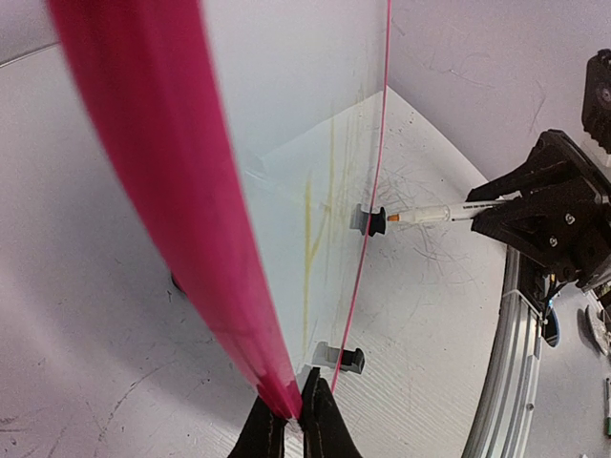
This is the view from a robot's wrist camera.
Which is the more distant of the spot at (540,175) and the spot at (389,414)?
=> The spot at (389,414), I'd say.
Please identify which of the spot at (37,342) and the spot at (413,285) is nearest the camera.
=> The spot at (37,342) is the nearer one.
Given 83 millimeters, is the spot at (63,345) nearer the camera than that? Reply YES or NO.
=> NO
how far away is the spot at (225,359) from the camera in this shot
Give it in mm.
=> Roughly 228 millimeters.
